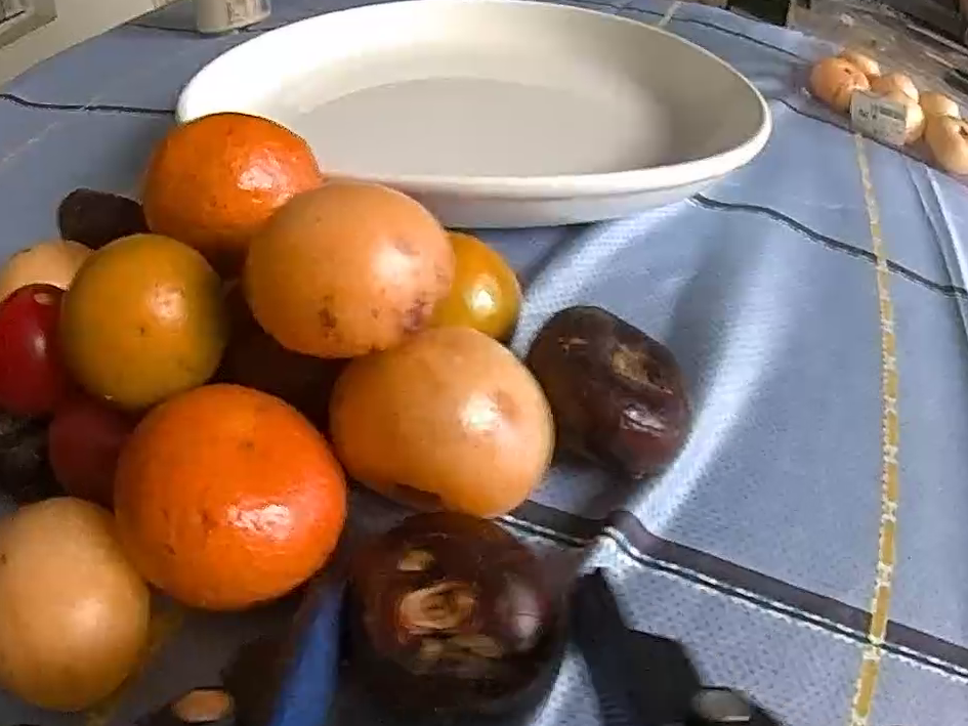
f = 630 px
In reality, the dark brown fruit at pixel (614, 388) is 4.0 cm wide.
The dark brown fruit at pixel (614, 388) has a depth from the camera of 13.2 cm.
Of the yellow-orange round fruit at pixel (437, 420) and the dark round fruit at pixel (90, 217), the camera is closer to the yellow-orange round fruit.
